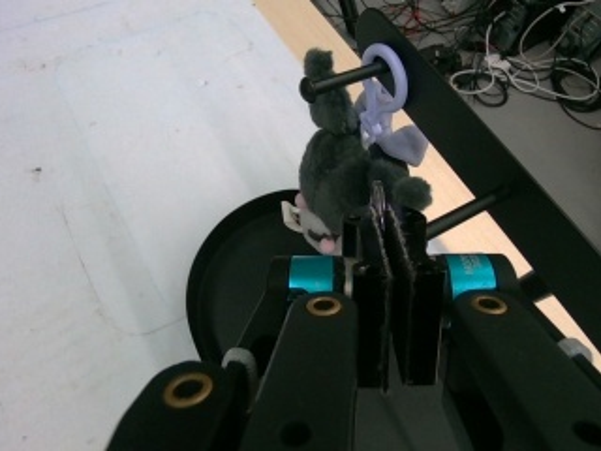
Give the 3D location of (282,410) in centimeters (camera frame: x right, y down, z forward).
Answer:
(-0.2, 2.2, 4.9)

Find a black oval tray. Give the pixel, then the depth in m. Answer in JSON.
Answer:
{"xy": [222, 273], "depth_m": 0.306}

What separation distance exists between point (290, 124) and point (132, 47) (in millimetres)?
175

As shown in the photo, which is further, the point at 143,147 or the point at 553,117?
the point at 553,117

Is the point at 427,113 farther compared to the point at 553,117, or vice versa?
the point at 553,117

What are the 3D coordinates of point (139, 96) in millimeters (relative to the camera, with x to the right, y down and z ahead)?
(-143, -116, 380)

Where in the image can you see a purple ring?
(389, 72)

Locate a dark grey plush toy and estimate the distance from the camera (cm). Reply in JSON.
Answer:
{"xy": [335, 170], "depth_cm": 20.3}

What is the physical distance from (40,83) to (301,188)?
0.295m

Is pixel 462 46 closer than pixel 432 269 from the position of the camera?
No

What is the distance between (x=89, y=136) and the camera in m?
0.359

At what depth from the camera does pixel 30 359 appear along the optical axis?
0.279 meters

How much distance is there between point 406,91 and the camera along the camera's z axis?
0.508 feet

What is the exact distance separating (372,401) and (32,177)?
1.014 feet

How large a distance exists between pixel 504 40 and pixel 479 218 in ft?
4.184

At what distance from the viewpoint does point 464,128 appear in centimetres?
13.7

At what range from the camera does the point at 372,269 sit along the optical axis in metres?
0.082

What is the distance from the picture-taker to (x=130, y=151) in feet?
1.159

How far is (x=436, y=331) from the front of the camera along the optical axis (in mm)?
78

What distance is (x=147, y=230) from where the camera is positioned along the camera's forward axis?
12.68 inches
